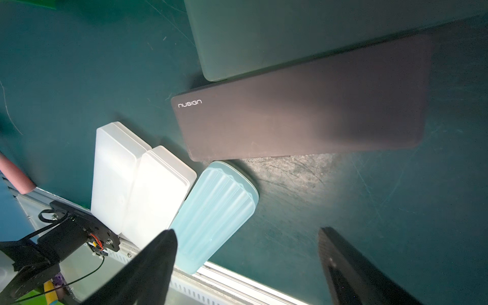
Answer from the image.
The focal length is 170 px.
The TCP reaches the frosted case near 264,39 after a tool-frame translation of 0.01 metres right, 0.10 metres up and 0.08 metres forward.
